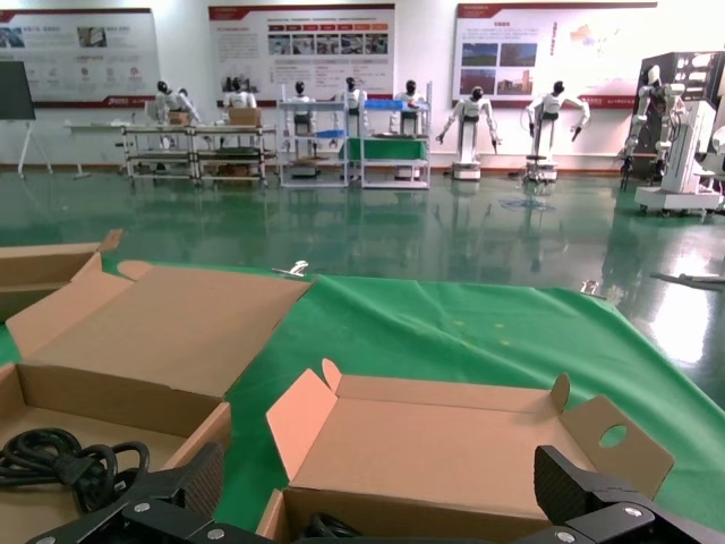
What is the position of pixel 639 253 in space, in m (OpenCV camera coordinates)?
(1.894, -0.141, 3.033)

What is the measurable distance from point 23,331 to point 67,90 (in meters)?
6.860

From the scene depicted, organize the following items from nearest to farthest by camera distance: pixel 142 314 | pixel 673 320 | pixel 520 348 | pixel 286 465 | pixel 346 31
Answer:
pixel 286 465 → pixel 142 314 → pixel 520 348 → pixel 673 320 → pixel 346 31

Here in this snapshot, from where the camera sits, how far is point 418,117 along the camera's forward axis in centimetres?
484.6

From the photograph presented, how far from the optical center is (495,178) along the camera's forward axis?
17.355 ft

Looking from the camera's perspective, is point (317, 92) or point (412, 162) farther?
point (317, 92)

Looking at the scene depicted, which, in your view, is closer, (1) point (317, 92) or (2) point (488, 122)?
(2) point (488, 122)

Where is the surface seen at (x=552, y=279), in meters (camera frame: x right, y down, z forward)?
(1.095, 0.033, 2.585)

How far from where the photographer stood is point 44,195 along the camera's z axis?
468.2 cm

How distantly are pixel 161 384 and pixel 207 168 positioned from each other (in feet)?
18.379

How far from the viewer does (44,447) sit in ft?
1.318

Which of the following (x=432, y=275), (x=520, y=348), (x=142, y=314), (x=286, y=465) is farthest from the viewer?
(x=432, y=275)

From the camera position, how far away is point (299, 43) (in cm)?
548.2

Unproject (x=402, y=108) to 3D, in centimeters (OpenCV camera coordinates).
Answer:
(40.4, -176.1, 471.3)

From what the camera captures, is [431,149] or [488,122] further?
[431,149]

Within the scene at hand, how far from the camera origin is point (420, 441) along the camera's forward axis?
1.292 ft

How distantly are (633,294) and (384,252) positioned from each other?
1.503 m

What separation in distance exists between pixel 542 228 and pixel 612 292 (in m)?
1.234

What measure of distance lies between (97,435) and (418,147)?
4.714m

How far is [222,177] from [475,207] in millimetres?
3137

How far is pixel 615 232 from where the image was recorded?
3.484m

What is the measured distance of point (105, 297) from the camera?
1.821ft

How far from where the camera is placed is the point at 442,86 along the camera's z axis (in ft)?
17.413
